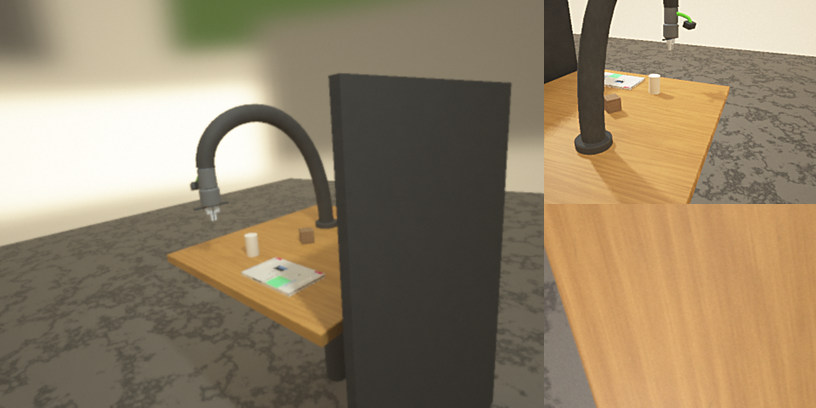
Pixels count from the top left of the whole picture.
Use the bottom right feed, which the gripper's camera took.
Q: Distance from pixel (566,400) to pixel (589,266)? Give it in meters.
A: 0.87
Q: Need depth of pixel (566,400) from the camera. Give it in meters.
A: 1.01
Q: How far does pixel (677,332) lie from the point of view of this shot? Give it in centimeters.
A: 25
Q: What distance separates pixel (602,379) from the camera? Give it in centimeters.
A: 25
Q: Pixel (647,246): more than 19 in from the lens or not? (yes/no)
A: No.
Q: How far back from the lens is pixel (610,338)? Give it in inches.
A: 10
